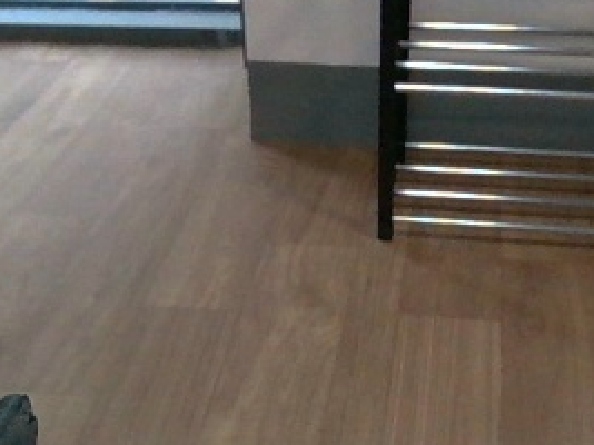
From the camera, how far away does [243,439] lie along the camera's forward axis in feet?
2.562

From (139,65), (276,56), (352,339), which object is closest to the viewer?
(352,339)

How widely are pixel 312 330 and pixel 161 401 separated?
0.565ft

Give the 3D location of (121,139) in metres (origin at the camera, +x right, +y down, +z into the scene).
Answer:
(-0.254, -0.121, 1.298)

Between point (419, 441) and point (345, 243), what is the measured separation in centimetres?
32.7

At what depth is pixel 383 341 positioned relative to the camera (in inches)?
34.90

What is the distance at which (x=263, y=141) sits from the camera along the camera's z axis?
3.959 feet

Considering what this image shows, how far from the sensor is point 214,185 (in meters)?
1.174

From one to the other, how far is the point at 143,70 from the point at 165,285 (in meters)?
0.648

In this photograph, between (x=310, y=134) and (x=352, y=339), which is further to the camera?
(x=310, y=134)

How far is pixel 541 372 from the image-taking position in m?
0.834

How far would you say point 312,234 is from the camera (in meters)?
1.063

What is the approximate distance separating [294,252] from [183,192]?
211mm

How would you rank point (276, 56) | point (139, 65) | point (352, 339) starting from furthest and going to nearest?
point (139, 65)
point (276, 56)
point (352, 339)

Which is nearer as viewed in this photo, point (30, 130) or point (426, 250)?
point (426, 250)

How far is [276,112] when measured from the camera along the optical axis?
1.183 m

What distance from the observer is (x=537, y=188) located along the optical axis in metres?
1.073

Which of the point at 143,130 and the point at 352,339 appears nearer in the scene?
the point at 352,339

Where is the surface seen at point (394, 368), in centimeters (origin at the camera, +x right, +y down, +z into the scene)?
(9.5, 14.0, 85.0)

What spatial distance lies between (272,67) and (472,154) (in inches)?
11.27

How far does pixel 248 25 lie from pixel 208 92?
34.3 centimetres

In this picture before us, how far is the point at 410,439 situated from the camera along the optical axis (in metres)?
0.771

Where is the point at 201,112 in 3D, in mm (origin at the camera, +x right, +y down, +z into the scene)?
(-146, -170, 1378)
